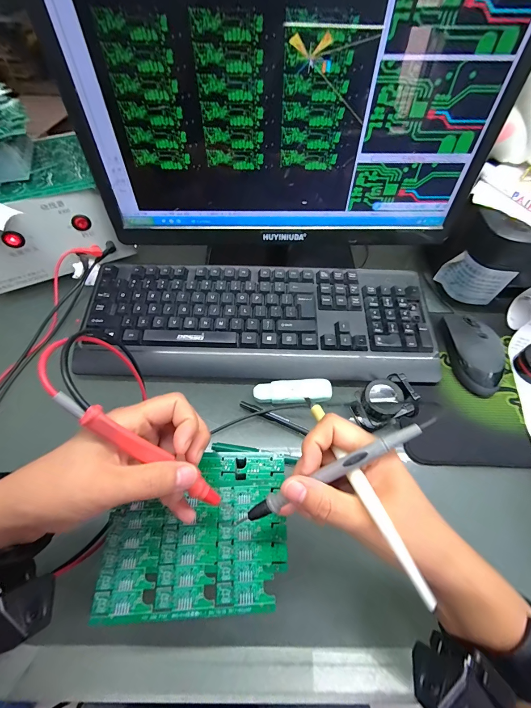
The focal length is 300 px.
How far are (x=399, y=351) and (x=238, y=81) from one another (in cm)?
32.6

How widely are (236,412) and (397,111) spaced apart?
0.35m

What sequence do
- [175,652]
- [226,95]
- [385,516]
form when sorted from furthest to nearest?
[226,95] > [175,652] > [385,516]

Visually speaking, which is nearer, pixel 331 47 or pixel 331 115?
pixel 331 47

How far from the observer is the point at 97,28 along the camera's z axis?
25.6 centimetres

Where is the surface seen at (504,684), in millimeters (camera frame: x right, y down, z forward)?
(146, 201, 182)

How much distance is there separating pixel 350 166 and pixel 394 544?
0.36 m

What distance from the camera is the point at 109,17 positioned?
9.79 inches

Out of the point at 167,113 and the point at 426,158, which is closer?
the point at 167,113

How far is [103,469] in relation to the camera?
180mm

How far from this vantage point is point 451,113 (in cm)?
30.0

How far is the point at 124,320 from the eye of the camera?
369mm

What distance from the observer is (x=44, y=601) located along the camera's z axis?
0.19 metres

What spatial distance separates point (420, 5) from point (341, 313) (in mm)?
272

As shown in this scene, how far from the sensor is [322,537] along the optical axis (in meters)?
0.27

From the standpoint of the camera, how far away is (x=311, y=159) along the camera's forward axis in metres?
0.33

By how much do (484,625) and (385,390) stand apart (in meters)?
0.17

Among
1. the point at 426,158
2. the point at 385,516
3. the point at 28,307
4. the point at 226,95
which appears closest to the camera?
the point at 385,516

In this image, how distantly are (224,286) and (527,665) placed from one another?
405mm

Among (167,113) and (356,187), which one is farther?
(356,187)

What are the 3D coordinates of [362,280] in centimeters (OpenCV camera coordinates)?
(13.0, -9.8, 40.1)

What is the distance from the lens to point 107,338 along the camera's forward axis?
1.163 feet

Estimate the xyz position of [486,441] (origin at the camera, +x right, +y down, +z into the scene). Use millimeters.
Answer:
(244, 97, 331)
